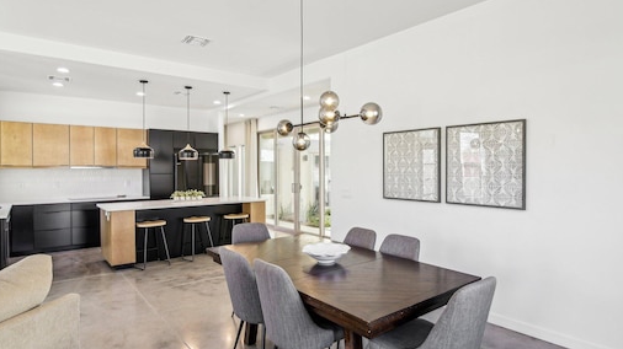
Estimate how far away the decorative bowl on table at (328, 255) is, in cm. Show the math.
Endpoints: (302, 249), (350, 249)
Real span ≈ 36.0 cm
Span in pixels = 350 - 302 = 48 px
Focal length ≈ 380 px
Distance = focal length · real span / span in pixels = 380 · 36.0 / 48 = 285.0 cm
